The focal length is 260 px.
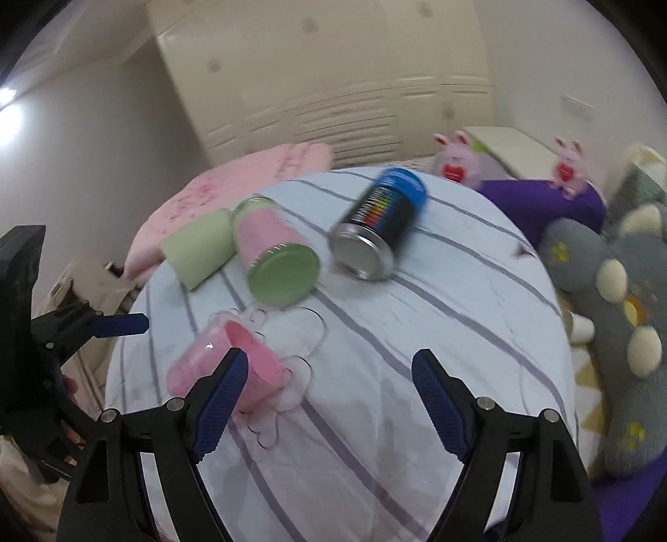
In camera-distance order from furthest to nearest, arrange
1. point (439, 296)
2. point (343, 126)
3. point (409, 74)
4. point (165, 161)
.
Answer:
point (165, 161)
point (343, 126)
point (409, 74)
point (439, 296)

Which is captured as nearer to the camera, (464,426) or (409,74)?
(464,426)

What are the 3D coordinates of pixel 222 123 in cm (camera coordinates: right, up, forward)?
(-86.8, 133.1, 166.4)

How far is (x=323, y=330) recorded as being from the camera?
8.17 inches

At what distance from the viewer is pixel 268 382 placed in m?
0.16

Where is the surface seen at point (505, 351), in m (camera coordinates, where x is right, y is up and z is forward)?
(0.123, -0.046, 0.145)

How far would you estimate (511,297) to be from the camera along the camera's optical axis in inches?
6.75

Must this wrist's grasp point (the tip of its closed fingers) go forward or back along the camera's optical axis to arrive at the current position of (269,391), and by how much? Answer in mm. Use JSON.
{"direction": "forward", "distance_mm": 33}

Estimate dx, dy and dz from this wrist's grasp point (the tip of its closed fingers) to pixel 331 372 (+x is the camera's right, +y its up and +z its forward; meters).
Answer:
(0.001, -0.026, 0.049)

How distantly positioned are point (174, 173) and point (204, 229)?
3.16m

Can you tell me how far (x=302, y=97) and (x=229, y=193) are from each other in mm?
1101

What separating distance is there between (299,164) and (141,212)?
2.03 m

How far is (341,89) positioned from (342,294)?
1.84 metres

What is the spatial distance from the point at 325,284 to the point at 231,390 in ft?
0.53

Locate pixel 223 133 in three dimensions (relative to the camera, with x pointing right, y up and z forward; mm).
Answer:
(-875, 1265, 1733)

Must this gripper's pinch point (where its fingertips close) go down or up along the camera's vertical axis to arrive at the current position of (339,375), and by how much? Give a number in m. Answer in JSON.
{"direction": "down", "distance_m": 0.027}

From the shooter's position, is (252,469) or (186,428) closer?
(186,428)

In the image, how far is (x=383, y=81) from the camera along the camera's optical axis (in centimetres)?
133.7

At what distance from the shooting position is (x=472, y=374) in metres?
0.14

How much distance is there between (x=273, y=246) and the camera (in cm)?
19.9

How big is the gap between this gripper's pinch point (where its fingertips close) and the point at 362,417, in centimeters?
5.5

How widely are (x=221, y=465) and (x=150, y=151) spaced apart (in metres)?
3.25

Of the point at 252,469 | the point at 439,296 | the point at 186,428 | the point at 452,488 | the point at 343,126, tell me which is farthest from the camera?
the point at 343,126

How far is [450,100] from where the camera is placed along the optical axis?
1337 mm

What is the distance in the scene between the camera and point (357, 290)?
22.8 centimetres

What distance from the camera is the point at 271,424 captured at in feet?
0.53

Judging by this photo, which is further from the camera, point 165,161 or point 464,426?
point 165,161
